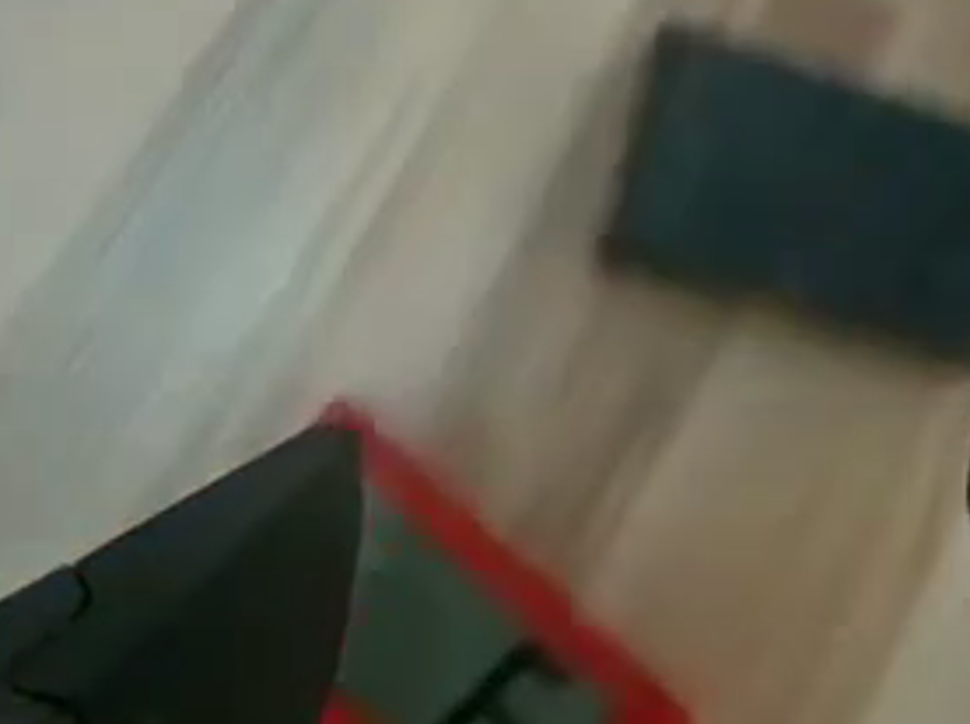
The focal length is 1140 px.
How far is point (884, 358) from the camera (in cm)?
17.2
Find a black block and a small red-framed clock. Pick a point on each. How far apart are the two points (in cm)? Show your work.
Black block: pixel (831, 232), depth ≈ 15.8 cm
Small red-framed clock: pixel (488, 694), depth ≈ 15.5 cm
Difference in the image plane ≈ 7.9 cm
Depth difference = 15.8 - 15.5 = 0.3 cm
Total distance = √(difference in the image plane² + depth difference²) = √(7.9² + 0.3²) = 7.9 cm
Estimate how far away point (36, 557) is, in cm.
15.1
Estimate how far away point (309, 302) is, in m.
0.162
